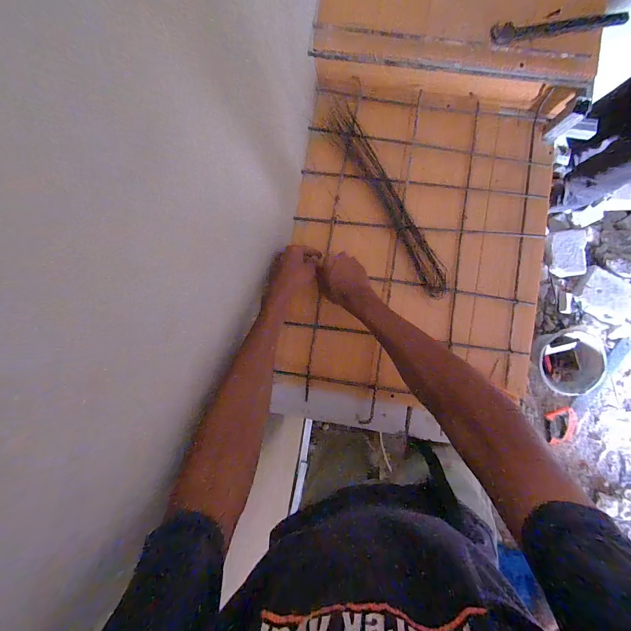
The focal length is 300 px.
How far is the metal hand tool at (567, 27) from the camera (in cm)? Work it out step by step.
Edge pixels: (489, 36), (629, 16)
Real size across the view ≈ 25.4 cm
Size in pixels = √((629 - 489)² + (36 - 16)²) = 141 px
Distance = focal length · real size / size in pixels = 300 · 25.4 / 141 = 54.0 cm
